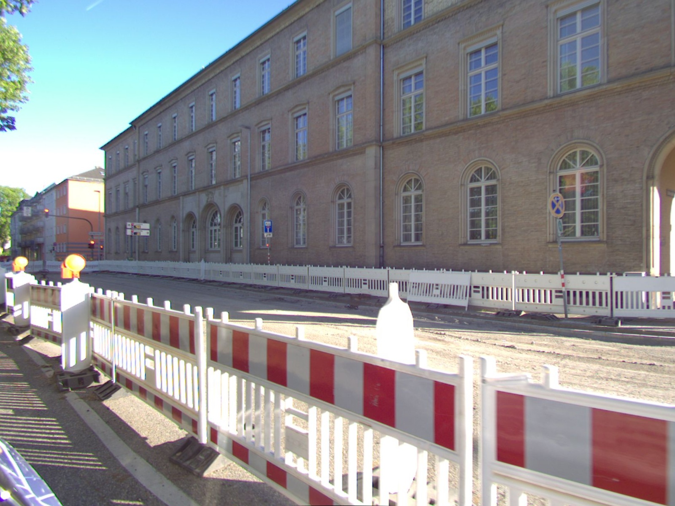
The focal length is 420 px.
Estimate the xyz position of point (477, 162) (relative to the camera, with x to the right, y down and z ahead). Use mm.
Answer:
(4776, -2975, 14239)

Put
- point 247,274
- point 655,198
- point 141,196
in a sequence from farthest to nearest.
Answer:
1. point 141,196
2. point 247,274
3. point 655,198

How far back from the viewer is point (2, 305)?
12.9 meters

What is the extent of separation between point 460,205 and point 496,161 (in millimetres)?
1891

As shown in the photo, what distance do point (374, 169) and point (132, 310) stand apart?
10.2 meters

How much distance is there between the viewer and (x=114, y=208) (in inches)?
1819

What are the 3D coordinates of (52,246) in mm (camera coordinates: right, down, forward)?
(-46802, -986, 69867)

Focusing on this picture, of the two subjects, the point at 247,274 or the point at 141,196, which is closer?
the point at 247,274

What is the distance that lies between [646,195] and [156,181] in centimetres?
3498

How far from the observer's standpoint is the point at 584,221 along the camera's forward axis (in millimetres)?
12236

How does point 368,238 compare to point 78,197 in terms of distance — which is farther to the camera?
point 78,197

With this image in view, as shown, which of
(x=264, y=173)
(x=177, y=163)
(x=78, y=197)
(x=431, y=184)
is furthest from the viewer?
(x=78, y=197)

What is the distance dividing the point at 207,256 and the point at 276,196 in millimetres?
9535

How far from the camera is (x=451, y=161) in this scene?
49.1ft

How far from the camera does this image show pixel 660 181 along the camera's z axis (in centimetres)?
1091

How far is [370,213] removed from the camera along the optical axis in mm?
17375

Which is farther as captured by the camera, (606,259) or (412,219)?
(412,219)

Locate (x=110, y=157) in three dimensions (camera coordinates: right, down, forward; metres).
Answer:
(-25.24, -10.36, 47.28)

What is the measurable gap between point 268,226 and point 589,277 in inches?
614

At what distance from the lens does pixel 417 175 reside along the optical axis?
16.1m

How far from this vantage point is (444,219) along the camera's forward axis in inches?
598

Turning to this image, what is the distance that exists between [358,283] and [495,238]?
19.8 feet

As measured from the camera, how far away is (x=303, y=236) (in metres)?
21.4
